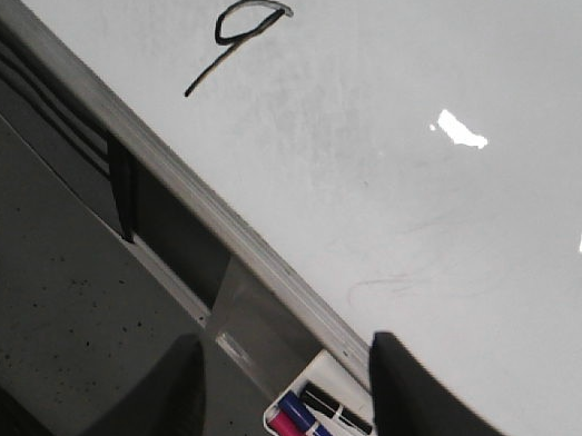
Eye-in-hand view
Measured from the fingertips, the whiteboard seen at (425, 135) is 18.5 centimeters away.
